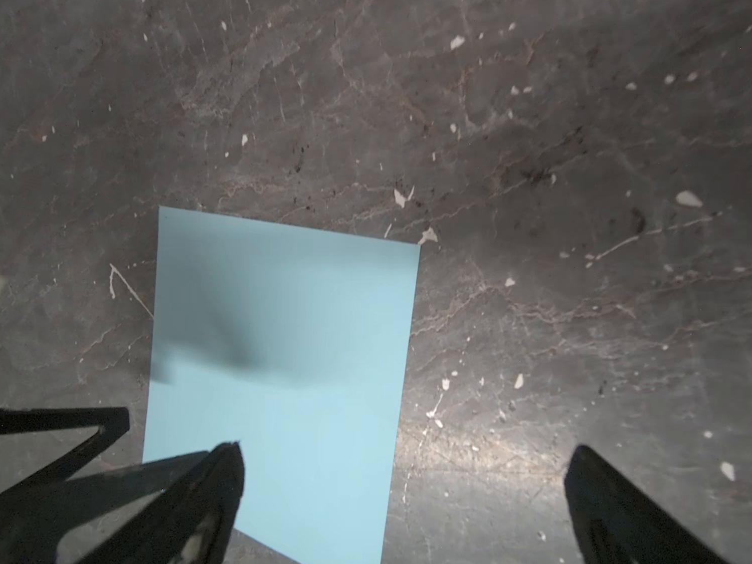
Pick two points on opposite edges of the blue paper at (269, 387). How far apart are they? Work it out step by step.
Actual size ≈ 19.5 cm
Edges: (251, 536), (290, 226)
Size in the image = sqrt((290 - 251)^2 + (536 - 226)^2) = 312 px
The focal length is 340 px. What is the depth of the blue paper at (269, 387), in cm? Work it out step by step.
Depth = focal length * actual size / size in the image = 340 * 19.5 / 312 = 21.2 cm
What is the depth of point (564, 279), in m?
0.154
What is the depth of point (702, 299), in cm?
13.8
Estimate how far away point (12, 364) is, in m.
0.318
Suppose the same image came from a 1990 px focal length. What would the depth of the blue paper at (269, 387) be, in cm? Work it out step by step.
Depth = focal length * actual size / size in the image = 1990 * 19.5 / 312 = 124.4 cm
